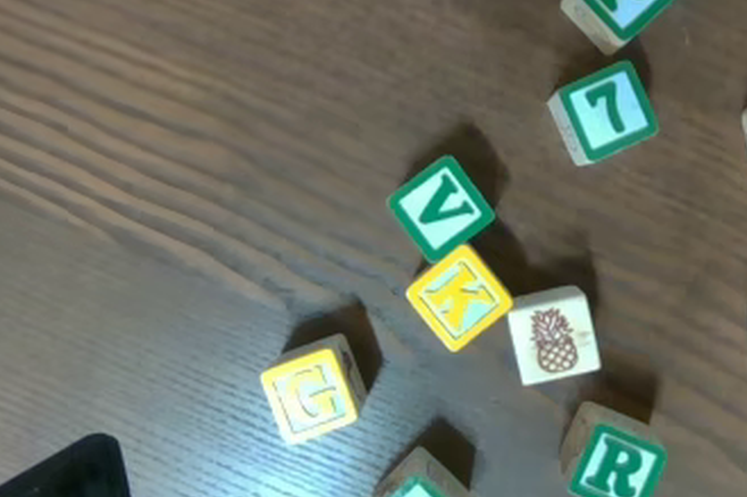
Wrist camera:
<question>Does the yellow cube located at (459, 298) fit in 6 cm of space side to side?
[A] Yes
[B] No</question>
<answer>[A]</answer>
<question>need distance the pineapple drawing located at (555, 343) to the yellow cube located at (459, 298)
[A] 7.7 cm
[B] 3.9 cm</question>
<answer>[B]</answer>
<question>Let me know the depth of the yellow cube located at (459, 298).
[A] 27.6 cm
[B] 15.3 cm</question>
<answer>[A]</answer>
